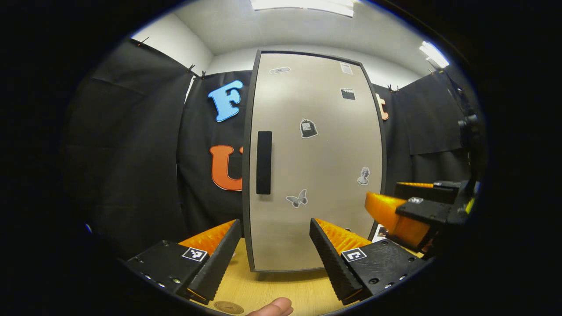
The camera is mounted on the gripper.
Is the camera closer to the shut cabinet door located at 316,163 than to point 185,179?
A: Yes B: No
A
Find the depth of point 354,163.
A: 30.9 cm B: 21.9 cm
A
distance camera point 317,207
A: 30.0 cm B: 11.2 cm C: 18.3 cm
A
How far back from the lens is the small stickers located at 308,128?
A: 58.4 cm B: 31.5 cm C: 17.0 cm D: 9.2 cm
B
is the camera less than 140 cm away from point 392,174
A: Yes B: No
A
Determine whether point 215,93 is positioned at a distance of less than 140 cm from the camera.
A: No B: Yes
B
How far back from the lens is point 274,118?
A: 52.6 cm B: 18.9 cm C: 31.5 cm
C
If I drew a straight line from point 184,95 to the shut cabinet door located at 316,163, how long would it be?
A: 453.4 cm B: 277.3 cm C: 169.6 cm D: 103.7 cm
D
